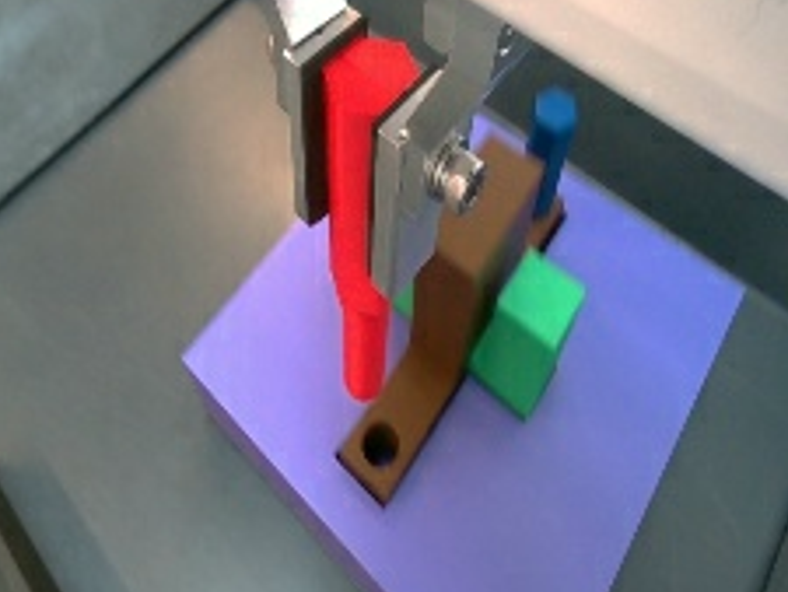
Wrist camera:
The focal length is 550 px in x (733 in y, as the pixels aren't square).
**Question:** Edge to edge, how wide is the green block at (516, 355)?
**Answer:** 3.1 cm

